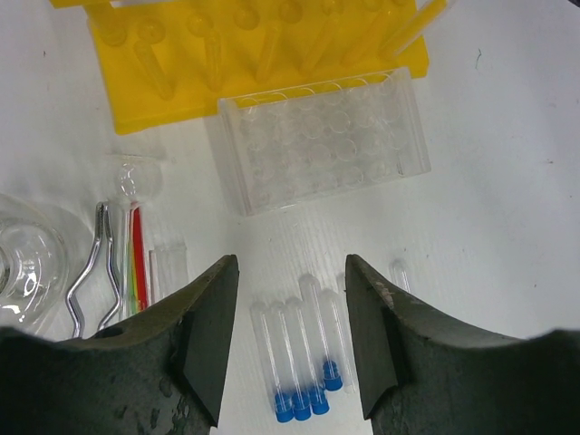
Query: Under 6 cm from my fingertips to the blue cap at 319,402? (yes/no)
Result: no
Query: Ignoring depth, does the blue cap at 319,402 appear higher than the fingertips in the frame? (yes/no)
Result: no
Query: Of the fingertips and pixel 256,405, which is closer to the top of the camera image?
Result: the fingertips
